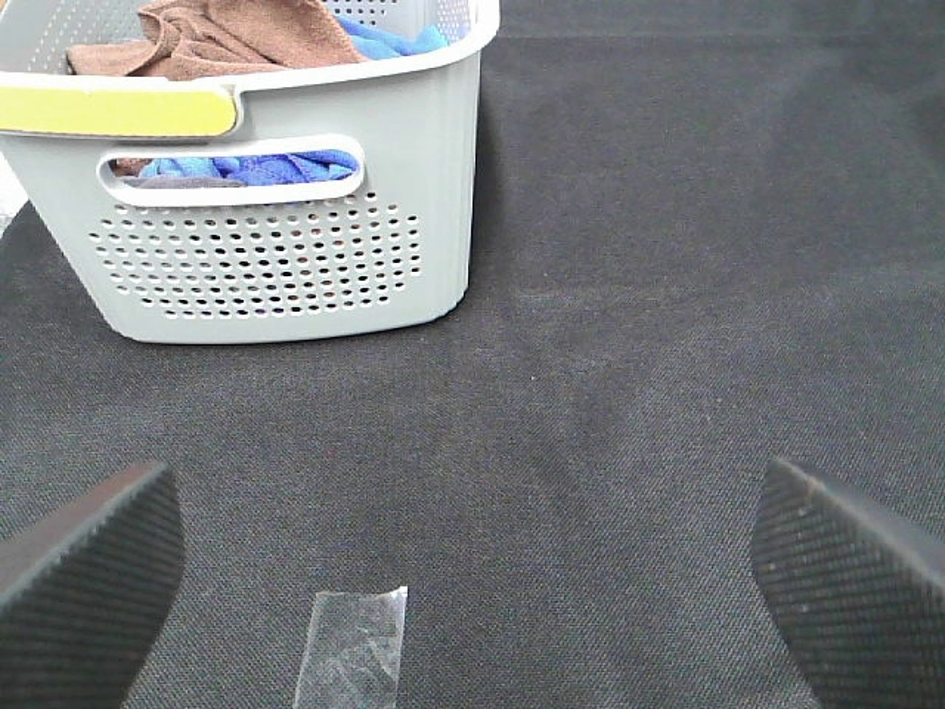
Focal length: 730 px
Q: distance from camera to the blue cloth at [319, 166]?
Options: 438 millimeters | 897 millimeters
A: 438 millimeters
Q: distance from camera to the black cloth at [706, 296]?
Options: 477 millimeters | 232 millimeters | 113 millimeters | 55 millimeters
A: 477 millimeters
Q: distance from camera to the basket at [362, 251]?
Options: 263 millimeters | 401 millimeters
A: 401 millimeters
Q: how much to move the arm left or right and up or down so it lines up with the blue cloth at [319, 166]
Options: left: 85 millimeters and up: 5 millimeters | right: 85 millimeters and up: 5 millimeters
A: left: 85 millimeters and up: 5 millimeters
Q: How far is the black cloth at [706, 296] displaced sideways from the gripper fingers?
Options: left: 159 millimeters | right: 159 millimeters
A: right: 159 millimeters
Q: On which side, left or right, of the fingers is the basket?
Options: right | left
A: left
